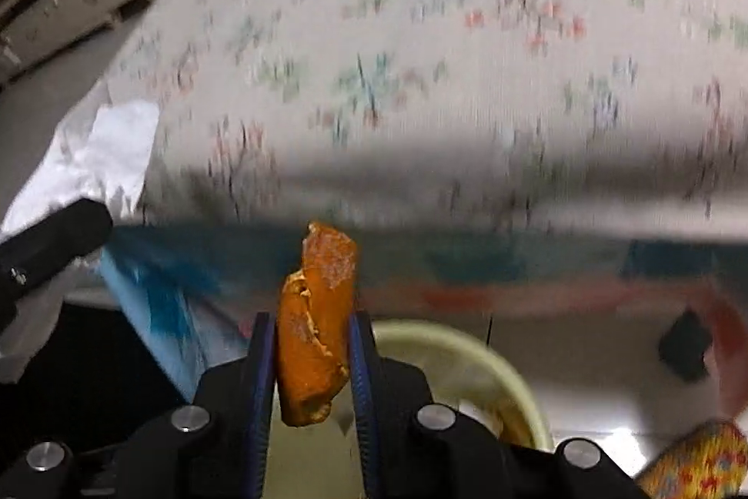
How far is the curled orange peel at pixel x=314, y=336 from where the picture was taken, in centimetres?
roughly 11.1cm
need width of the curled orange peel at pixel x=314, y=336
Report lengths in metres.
roughly 0.018m
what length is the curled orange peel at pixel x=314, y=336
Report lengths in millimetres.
roughly 53mm
